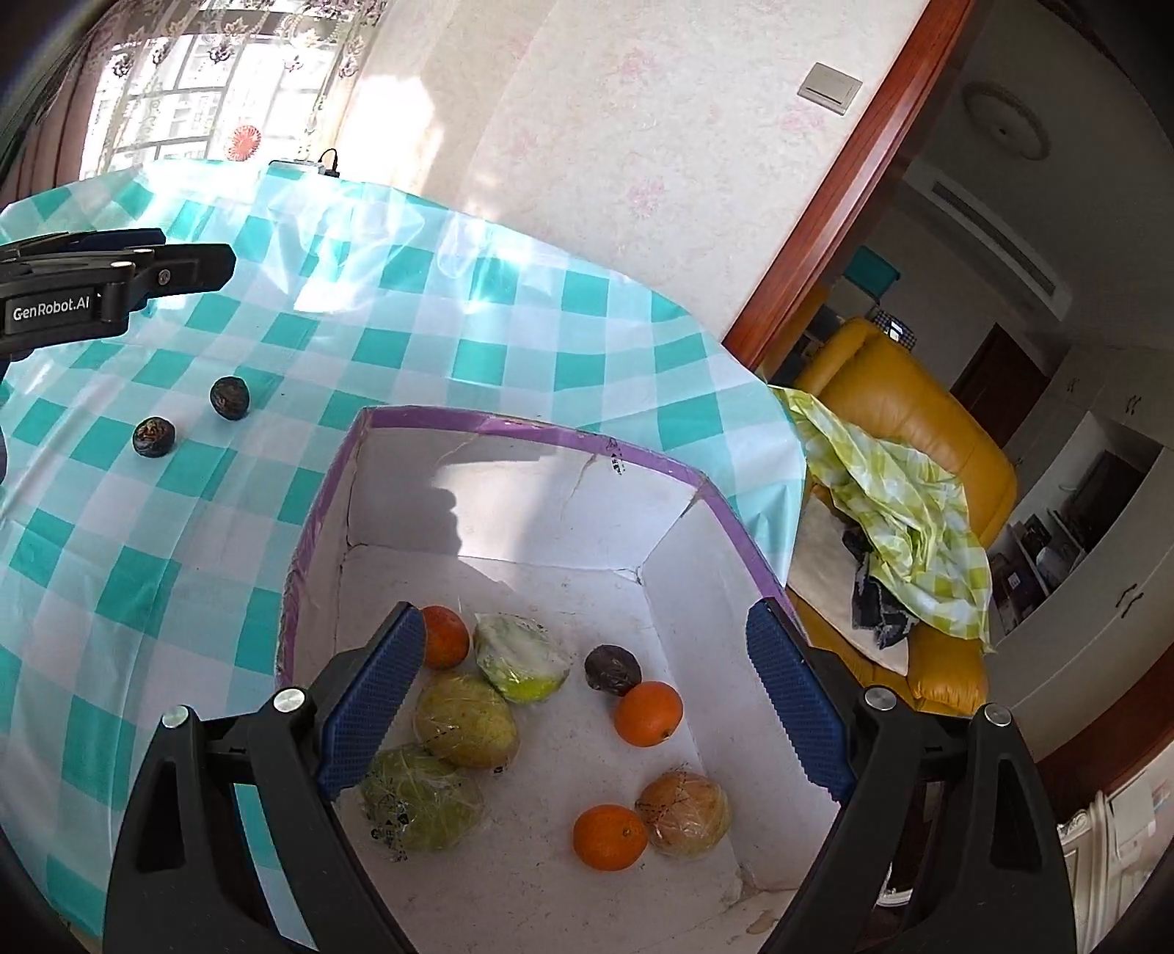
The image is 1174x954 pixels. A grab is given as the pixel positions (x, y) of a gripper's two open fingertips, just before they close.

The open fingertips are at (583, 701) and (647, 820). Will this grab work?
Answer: No

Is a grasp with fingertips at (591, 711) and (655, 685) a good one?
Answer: Yes

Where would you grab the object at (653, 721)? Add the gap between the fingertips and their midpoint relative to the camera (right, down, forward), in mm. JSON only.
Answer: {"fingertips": [[592, 644], [655, 755]], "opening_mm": 90, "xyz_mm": [22, 141, 278]}

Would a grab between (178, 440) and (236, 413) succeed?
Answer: No

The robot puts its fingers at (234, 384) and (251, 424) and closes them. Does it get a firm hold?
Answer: Yes

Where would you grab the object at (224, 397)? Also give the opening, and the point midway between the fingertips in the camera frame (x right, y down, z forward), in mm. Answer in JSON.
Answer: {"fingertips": [[200, 411], [260, 401]], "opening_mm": 60, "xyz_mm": [-310, -69, 294]}

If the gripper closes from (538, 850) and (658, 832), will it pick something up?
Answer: No

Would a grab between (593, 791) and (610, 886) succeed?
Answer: Yes

